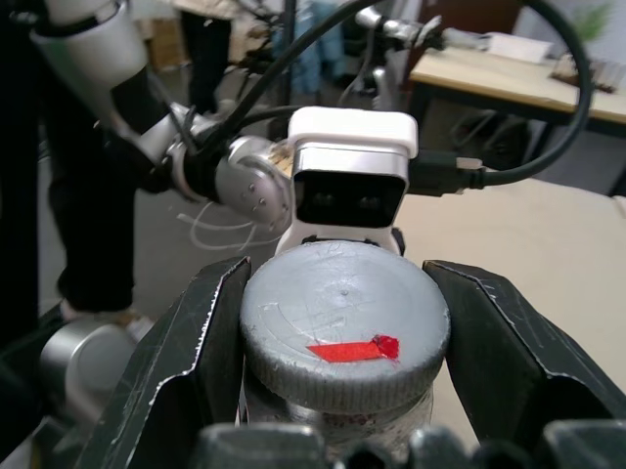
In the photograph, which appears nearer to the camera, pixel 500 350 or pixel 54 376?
pixel 500 350

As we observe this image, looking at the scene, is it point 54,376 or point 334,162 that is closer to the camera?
point 334,162

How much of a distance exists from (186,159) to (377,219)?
0.197 m

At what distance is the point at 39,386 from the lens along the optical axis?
0.329 metres

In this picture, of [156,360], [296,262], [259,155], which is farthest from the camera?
[259,155]

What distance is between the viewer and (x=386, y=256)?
9.9 cm

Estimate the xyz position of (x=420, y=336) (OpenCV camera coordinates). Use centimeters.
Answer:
(2.2, 2.0, 7.6)

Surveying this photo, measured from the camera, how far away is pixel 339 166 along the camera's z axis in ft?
0.428

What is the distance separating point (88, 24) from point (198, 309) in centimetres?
25.0

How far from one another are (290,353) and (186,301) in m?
0.023

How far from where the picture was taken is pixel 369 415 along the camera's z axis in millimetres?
71

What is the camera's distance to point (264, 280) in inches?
3.57

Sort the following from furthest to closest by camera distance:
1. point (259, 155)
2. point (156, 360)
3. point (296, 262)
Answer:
point (259, 155)
point (296, 262)
point (156, 360)

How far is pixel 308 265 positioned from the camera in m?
0.095

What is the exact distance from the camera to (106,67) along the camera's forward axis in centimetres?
25.5

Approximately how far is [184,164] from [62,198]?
72.0 cm

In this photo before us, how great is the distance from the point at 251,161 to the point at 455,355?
8.18 inches

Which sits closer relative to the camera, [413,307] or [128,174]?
[413,307]

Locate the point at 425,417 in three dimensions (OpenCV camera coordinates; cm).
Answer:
(2.6, 4.0, 8.4)

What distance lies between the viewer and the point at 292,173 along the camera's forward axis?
0.135 metres

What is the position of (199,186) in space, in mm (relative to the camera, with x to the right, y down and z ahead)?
(-86, -37, 301)

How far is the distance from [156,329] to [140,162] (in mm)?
265

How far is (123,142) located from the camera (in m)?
0.294
